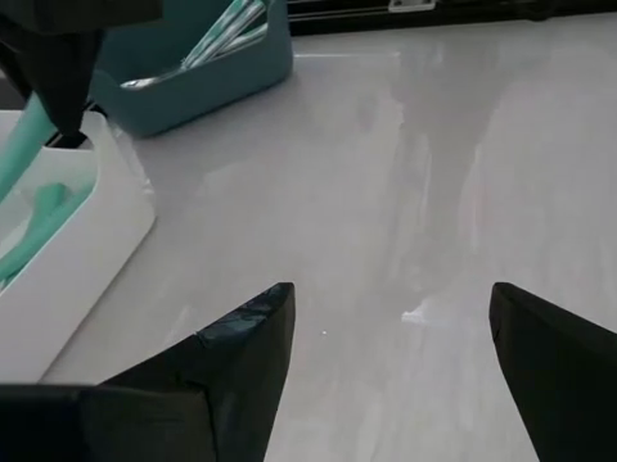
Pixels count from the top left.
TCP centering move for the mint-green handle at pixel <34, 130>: 20 centimetres to the left; 3 centimetres up
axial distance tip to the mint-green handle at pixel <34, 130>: 15 centimetres
